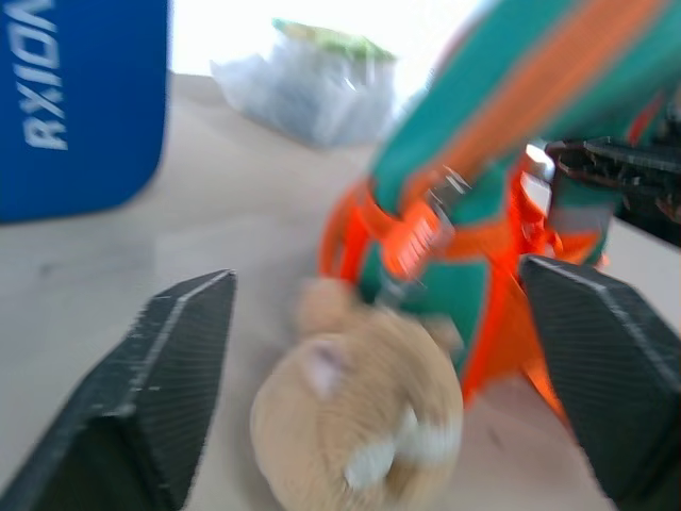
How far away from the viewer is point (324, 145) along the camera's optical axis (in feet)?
1.792

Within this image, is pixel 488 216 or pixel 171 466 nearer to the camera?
pixel 171 466

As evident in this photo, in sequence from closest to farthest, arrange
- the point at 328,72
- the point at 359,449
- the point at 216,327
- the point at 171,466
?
the point at 171,466
the point at 216,327
the point at 359,449
the point at 328,72

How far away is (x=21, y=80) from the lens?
209mm

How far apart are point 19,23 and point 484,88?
214 mm

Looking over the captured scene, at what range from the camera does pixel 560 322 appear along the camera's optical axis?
0.276ft

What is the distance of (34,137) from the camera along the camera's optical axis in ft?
0.747

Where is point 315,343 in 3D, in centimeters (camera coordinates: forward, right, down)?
(15.0, -0.9, 3.1)

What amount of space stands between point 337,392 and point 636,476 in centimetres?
8.7

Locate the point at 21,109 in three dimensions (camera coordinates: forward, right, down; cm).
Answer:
(21.6, -16.6, -7.7)

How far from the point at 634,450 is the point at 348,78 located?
1.691ft

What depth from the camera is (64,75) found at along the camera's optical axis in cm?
21.6

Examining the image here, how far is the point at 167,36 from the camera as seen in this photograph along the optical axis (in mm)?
237

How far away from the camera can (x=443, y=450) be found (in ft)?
0.426

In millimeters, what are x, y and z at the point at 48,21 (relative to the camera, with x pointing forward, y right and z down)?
(199, -140, -113)

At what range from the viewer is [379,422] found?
12.9 cm

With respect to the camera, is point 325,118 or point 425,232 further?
point 325,118

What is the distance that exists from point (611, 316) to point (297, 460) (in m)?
0.105

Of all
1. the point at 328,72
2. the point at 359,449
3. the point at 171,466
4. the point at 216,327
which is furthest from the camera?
the point at 328,72

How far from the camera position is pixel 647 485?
63 mm

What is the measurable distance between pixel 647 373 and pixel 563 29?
0.357 ft

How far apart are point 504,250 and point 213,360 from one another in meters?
0.116
